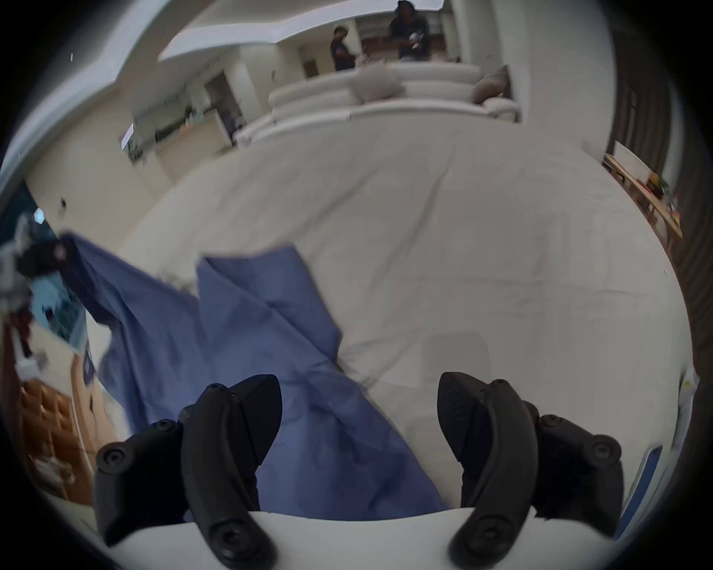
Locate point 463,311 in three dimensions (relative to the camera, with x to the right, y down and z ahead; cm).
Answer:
(8.9, 2.2, 16.1)

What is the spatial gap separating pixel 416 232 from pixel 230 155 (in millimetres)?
1035

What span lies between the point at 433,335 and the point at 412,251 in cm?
8.9

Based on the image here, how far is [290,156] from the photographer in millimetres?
468

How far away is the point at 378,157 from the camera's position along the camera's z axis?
1.155 feet

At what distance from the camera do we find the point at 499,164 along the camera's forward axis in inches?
11.17

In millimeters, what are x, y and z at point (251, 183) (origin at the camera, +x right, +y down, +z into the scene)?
(-239, -235, 412)

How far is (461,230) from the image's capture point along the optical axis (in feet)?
0.69

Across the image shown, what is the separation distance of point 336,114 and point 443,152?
1.75 meters

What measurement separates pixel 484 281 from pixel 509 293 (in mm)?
27

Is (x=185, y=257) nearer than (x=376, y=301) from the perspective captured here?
No

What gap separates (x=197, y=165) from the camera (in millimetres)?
2851

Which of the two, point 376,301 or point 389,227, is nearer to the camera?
point 376,301

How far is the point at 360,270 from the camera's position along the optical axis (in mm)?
204

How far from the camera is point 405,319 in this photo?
169 millimetres

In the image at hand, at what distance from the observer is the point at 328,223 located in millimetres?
256

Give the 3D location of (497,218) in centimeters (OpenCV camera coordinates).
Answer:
(17.1, -8.1, 21.0)

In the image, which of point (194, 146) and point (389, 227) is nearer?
point (389, 227)

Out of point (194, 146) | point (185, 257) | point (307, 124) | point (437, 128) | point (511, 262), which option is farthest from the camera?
point (194, 146)

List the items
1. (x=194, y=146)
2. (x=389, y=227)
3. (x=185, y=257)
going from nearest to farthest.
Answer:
(x=389, y=227) < (x=185, y=257) < (x=194, y=146)

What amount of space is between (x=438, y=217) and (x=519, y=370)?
0.592 ft

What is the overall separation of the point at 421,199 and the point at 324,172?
0.20 meters

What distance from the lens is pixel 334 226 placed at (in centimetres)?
25.0
